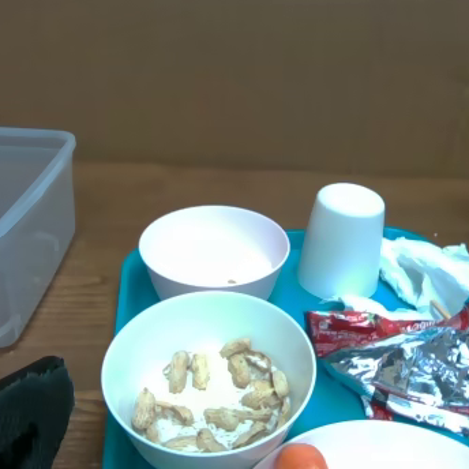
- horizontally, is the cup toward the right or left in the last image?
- right
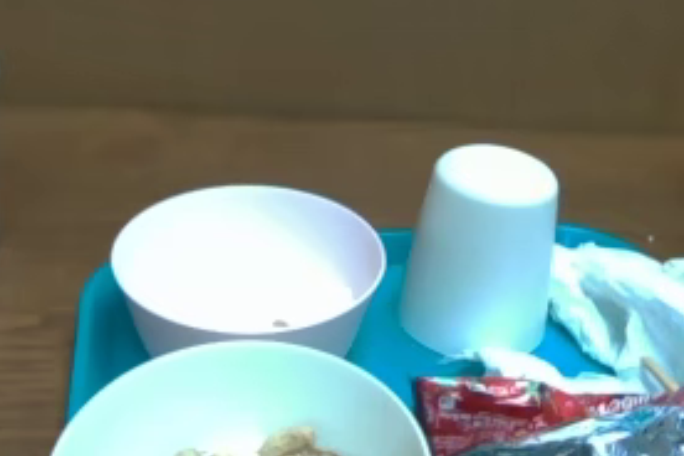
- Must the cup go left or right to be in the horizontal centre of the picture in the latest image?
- left
